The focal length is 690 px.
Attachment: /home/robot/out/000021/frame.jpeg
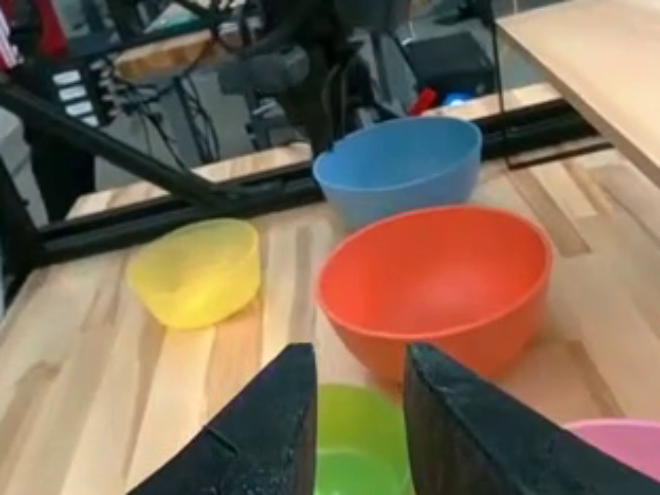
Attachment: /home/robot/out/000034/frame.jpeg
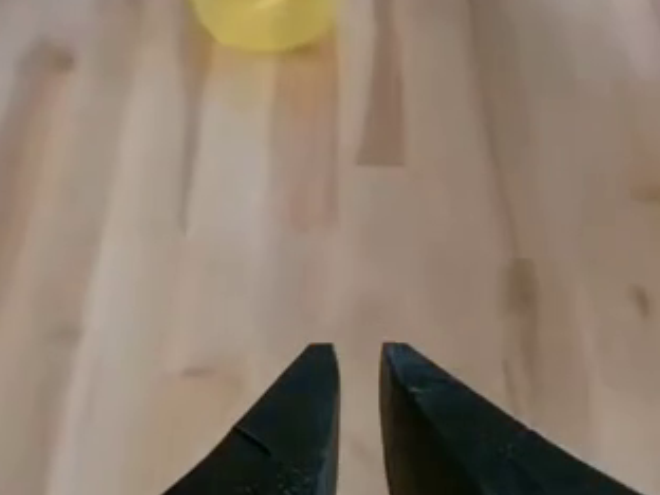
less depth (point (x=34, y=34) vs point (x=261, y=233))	Point (x=261, y=233).
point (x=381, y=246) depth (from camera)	396 mm.
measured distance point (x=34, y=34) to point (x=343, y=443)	348 mm.
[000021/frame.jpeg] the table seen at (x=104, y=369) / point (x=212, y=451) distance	520 mm.
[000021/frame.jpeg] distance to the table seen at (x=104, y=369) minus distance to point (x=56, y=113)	-118 mm.
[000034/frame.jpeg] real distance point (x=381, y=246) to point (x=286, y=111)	117 mm.
